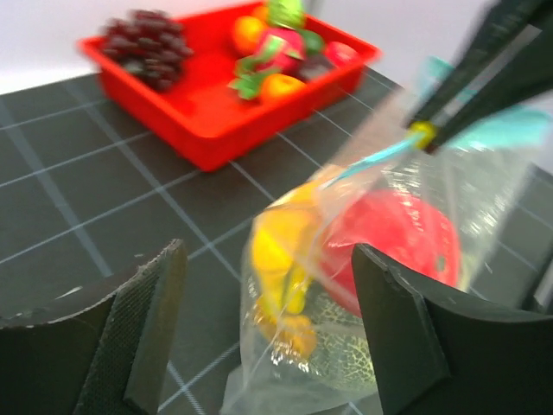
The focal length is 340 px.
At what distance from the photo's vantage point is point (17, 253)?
34.8 centimetres

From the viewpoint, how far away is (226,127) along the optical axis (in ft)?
1.34

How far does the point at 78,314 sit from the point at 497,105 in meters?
0.16

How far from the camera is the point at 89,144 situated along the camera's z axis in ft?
1.53

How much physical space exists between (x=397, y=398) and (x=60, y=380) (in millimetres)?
88

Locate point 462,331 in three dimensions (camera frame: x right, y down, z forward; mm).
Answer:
(35, 23, 64)

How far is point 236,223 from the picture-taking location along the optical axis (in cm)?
41.7

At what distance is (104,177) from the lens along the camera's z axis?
432 mm

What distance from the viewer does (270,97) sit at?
53.2cm

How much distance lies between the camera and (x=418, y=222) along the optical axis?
0.18m

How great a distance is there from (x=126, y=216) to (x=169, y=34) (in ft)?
1.01

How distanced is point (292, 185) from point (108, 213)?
0.777ft

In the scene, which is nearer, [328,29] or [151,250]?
[151,250]

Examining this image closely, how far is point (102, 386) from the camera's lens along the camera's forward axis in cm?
7.5

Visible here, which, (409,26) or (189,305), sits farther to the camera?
(409,26)

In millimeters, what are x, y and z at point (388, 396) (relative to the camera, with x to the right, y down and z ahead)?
(35, 59, 106)

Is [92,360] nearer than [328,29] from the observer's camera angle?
Yes
